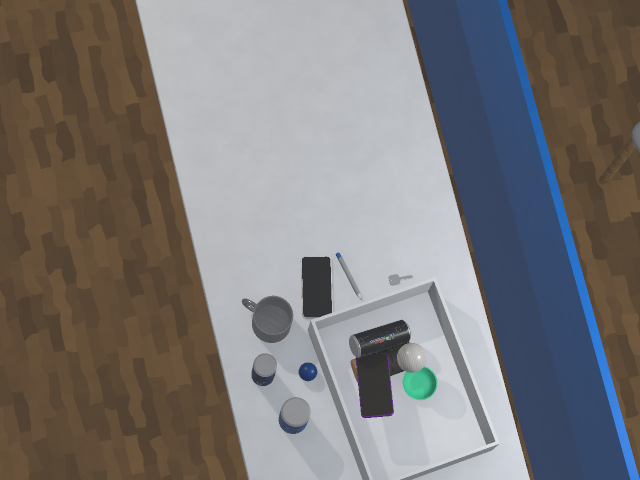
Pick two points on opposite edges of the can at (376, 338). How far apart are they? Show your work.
Actual size ≈ 14.1 cm
Opposite edges: (350, 347), (409, 329)
Size in the image = √((409 − 350)² + (347 − 329)²) = 62 px
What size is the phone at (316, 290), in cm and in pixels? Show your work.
Actual size ≈ 14.2 cm
Opposite edges: (315, 256), (317, 317)
Size in the image = √((317 − 315)² + (317 − 256)²) = 61 px
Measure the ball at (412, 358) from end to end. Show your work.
Actual size ≈ 6.4 cm
Opposite edges: (412, 343), (412, 372)
Size in the image = 372 − 343 = 29 px
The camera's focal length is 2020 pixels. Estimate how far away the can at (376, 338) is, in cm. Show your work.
Depth = focal length × actual size ÷ size in the image = 2020 × 14.1 ÷ 62 = 459.4 cm
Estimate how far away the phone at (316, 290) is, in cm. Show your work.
Depth = focal length × actual size ÷ size in the image = 2020 × 14.2 ÷ 61 = 470.2 cm
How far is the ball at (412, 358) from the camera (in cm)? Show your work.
Depth = focal length × actual size ÷ size in the image = 2020 × 6.4 ÷ 29 = 445.8 cm
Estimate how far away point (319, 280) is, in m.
4.65
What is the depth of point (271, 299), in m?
4.57
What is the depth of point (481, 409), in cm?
451.2
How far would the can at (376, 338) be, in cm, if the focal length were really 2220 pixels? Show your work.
Depth = focal length × actual size ÷ size in the image = 2220 × 14.1 ÷ 62 = 504.9 cm
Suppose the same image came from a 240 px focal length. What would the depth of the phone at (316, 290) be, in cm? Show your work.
Depth = focal length × actual size ÷ size in the image = 240 × 14.2 ÷ 61 = 55.9 cm
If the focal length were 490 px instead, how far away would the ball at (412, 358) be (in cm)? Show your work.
Depth = focal length × actual size ÷ size in the image = 490 × 6.4 ÷ 29 = 108.1 cm
